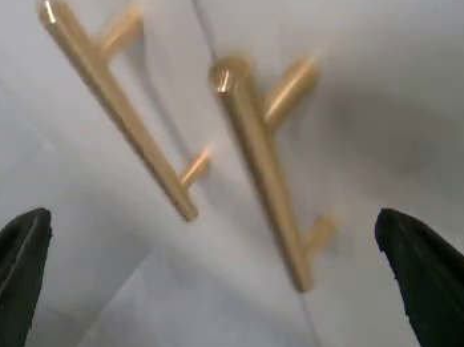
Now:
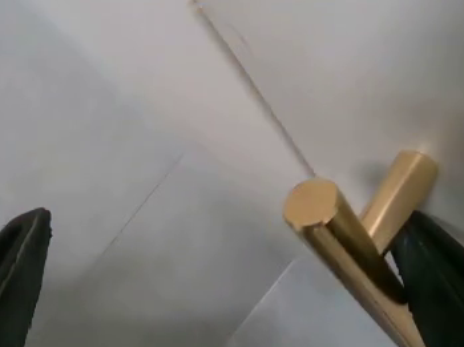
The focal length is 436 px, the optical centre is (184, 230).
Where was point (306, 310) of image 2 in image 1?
[162, 299]
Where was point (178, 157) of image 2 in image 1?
[35, 148]
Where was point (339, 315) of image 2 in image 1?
[192, 303]
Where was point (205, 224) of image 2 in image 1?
[63, 216]
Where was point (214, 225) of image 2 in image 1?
[73, 217]
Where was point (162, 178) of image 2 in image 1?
[18, 169]
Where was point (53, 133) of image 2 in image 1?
out of view
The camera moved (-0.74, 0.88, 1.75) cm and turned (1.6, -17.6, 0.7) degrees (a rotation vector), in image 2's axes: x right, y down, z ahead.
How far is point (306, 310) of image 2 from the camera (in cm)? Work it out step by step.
In image 1: (162, 299)
Lens distortion: small
With the camera's turn undone = (162, 299) rotated by (-1.6, 17.6, -0.7) degrees = (300, 314)
Parallax in x = 300 − 306 = -6 px, too small to triangulate
Depth by eye ≈ 85.5 cm
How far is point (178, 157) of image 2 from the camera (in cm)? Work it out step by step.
In image 1: (35, 148)
Lens distortion: small
With the camera's turn undone = (35, 148) rotated by (-1.6, 17.6, -0.7) degrees = (174, 166)
Parallax in y = 166 − 157 = 9 px, too small to triangulate
Depth by eye ≈ 64.4 cm
